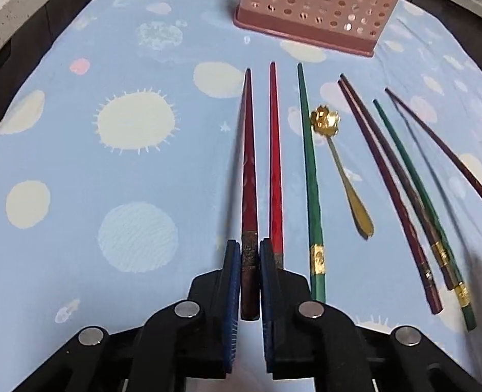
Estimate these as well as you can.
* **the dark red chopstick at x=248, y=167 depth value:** 21cm
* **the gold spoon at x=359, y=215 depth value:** 21cm
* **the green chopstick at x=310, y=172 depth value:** 23cm
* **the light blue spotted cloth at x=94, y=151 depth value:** 20cm
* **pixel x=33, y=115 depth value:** 21cm
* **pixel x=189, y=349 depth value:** 7cm
